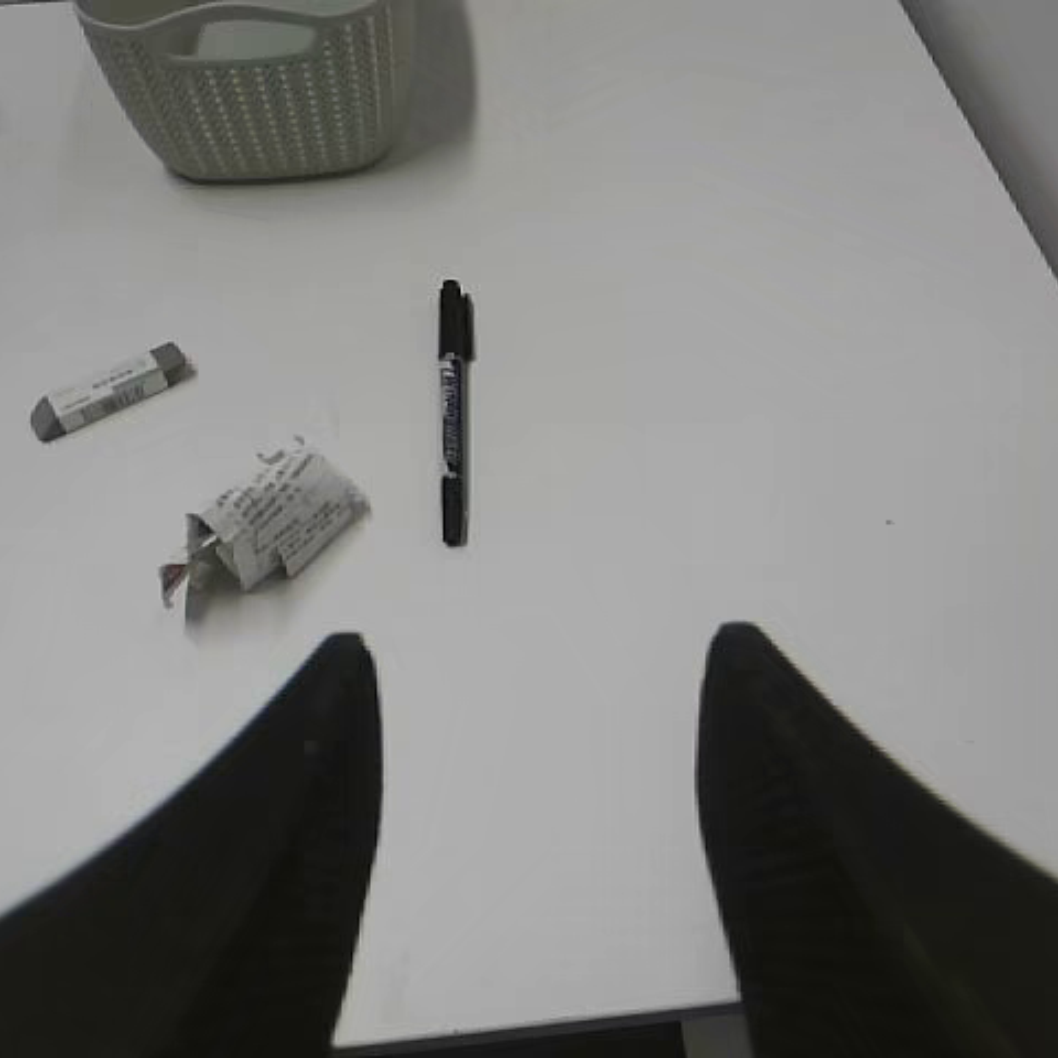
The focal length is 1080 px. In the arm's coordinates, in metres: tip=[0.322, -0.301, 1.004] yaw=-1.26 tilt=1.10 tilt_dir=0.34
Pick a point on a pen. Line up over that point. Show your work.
Pen: pixel (452, 408)
Where the gripper would land: below the picture
Gap right in the picture ≈ -0.041 m
Gap up in the picture ≈ 0.242 m
Picture right, in the arm's axes = (cos(yaw), sin(yaw)) = (cos(-1.26), sin(-1.26)) = (0.306, -0.952)
Picture up, in the arm's axes = (-sin(yaw), cos(yaw)) = (0.952, 0.306)
Move = gap right × picture right + gap up × picture up = -0.041 × (0.306, -0.952) + 0.242 × (0.952, 0.306) = (0.218, 0.113) m
Target = tip + move = (0.322, -0.301) + (0.218, 0.113) = (0.540, -0.188) m
Distance to move = √(0.218² + 0.113²) = 0.246 m
Lined up before the move (within 0.02 m)? 0.246 ≥ 0.02, so no
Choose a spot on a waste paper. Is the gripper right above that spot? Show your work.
Waste paper: pixel (265, 521)
Where the gripper would land: below the picture
Gap right in the picture ≈ -0.101 m
Gap up in the picture ≈ 0.170 m
Picture right, in the arm's axes = (cos(yaw), sin(yaw)) = (cos(-1.26), sin(-1.26)) = (0.306, -0.952)
Picture up, in the arm's axes = (-sin(yaw), cos(yaw)) = (0.952, 0.306)
Move = gap right × picture right + gap up × picture up = -0.101 × (0.306, -0.952) + 0.170 × (0.952, 0.306) = (0.131, 0.148) m
Target = tip + move = (0.322, -0.301) + (0.131, 0.148) = (0.453, -0.153) m
Distance to move = √(0.131² + 0.148²) = 0.198 m
Lined up (within 0.02 m)? 0.198 ≥ 0.02, so no
